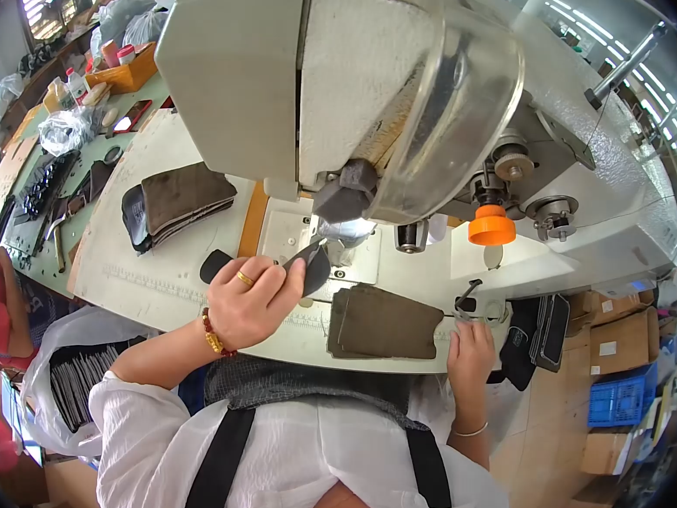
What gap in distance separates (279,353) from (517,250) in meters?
0.388

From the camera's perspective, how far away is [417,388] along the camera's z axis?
0.949 m

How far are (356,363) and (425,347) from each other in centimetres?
12.7

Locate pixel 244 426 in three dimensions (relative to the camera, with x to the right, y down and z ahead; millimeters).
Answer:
(-97, 181, 223)

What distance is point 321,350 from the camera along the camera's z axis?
41.3 centimetres

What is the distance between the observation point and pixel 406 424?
0.269 meters

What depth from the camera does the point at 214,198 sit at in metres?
0.405

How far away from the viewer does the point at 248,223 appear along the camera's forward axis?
0.455 metres

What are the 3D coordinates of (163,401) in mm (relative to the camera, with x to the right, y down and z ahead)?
(-216, 187, 242)

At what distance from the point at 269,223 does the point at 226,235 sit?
0.081 m

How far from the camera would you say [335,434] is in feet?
0.791

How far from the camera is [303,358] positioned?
405 millimetres

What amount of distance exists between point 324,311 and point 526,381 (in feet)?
1.610

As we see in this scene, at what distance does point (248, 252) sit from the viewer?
1.448 ft

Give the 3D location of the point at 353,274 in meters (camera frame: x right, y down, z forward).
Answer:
(0.025, 0.035, 0.453)

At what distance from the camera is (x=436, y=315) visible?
45.4 cm
